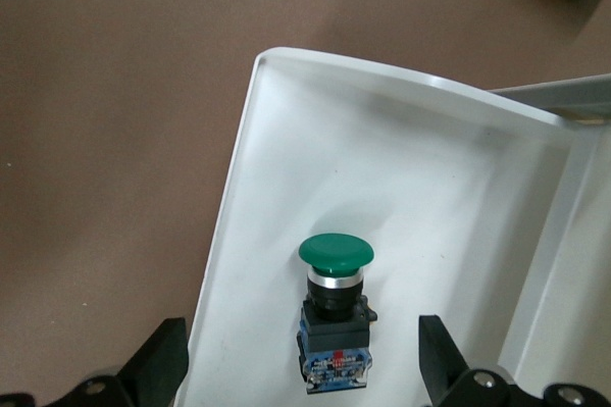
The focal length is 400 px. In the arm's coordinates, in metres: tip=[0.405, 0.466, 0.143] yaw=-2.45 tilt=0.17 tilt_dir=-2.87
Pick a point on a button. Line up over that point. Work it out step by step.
Button: at (336, 311)
Spot straight below the gripper: (293, 270)
Offset right in the picture ~ 0.019 m
Offset up in the picture ~ -0.012 m
Picture right, in the arm's axes = (cos(yaw), sin(yaw)) = (cos(-2.45), sin(-2.45)) = (-0.770, -0.638)
Picture up, in the arm's axes = (-sin(yaw), cos(yaw)) = (0.638, -0.770)
Move = offset right * picture right + offset up * picture up = 0.019 * (-0.770, -0.638) + (-0.012) * (0.638, -0.770) = (-0.022, -0.003) m
Target = tip + move = (0.405, 0.466) + (-0.022, -0.003) = (0.383, 0.463) m
Length of the move = sqrt((-0.022)**2 + (-0.003)**2) = 0.022 m
Lined up to begin with (within 0.02 m)? 0.022 >= 0.02, so no
